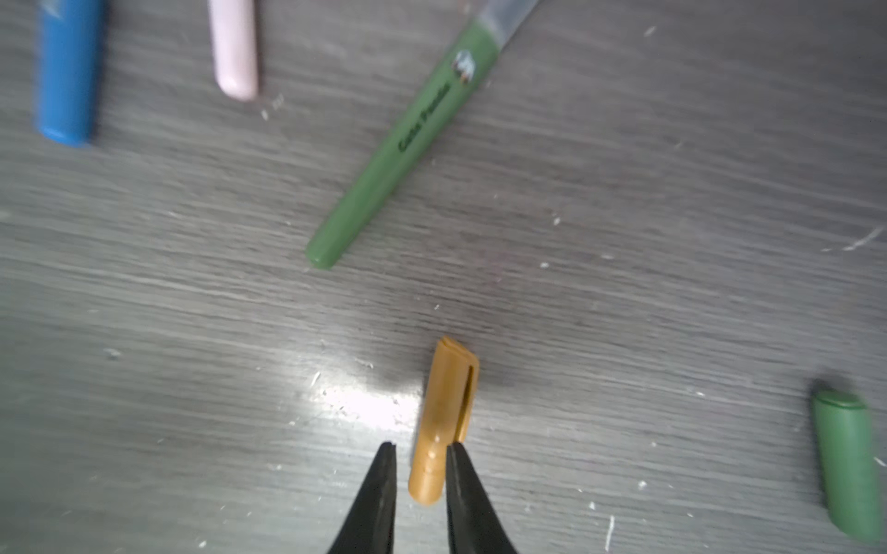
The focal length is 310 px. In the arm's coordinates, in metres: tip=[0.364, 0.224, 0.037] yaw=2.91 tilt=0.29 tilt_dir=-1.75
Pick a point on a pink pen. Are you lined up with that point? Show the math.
Pink pen: pixel (238, 77)
Spot straight below the gripper: (429, 431)
Gap right in the image: about -0.058 m
Gap up in the image: about 0.105 m
Image right, in the arm's axes = (cos(yaw), sin(yaw)) = (cos(2.91), sin(2.91)) = (-0.973, 0.230)
Image up, in the arm's axes = (-sin(yaw), cos(yaw)) = (-0.230, -0.973)
Move = gap right * image right + gap up * image up = -0.058 * (-0.973, 0.230) + 0.105 * (-0.230, -0.973) = (0.032, -0.116) m
Goal = tip + move = (0.364, 0.224) + (0.032, -0.116) = (0.396, 0.108) m
Length of the move = sqrt(0.032^2 + (-0.116)^2) = 0.120 m
Lined up (within 0.02 m)? 0.120 >= 0.02, so no
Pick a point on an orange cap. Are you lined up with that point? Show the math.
Orange cap: pixel (448, 395)
Spot straight below the gripper: (429, 431)
Gap right in the image: about 0.006 m
Gap up in the image: about 0.012 m
Image right, in the arm's axes = (cos(yaw), sin(yaw)) = (cos(2.91), sin(2.91)) = (-0.973, 0.230)
Image up, in the arm's axes = (-sin(yaw), cos(yaw)) = (-0.230, -0.973)
Move = gap right * image right + gap up * image up = 0.006 * (-0.973, 0.230) + 0.012 * (-0.230, -0.973) = (-0.009, -0.010) m
Goal = tip + move = (0.364, 0.224) + (-0.009, -0.010) = (0.355, 0.214) m
Length of the move = sqrt((-0.009)^2 + (-0.010)^2) = 0.013 m
Lined up (within 0.02 m)? 0.013 < 0.02, so yes
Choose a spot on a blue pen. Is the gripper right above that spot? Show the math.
Blue pen: pixel (72, 20)
Spot straight below the gripper: (429, 431)
Gap right in the image: about -0.104 m
Gap up in the image: about 0.118 m
Image right, in the arm's axes = (cos(yaw), sin(yaw)) = (cos(2.91), sin(2.91)) = (-0.973, 0.230)
Image up, in the arm's axes = (-sin(yaw), cos(yaw)) = (-0.230, -0.973)
Move = gap right * image right + gap up * image up = -0.104 * (-0.973, 0.230) + 0.118 * (-0.230, -0.973) = (0.074, -0.139) m
Goal = tip + move = (0.364, 0.224) + (0.074, -0.139) = (0.438, 0.085) m
Length of the move = sqrt(0.074^2 + (-0.139)^2) = 0.157 m
Lined up (within 0.02 m)? 0.157 >= 0.02, so no
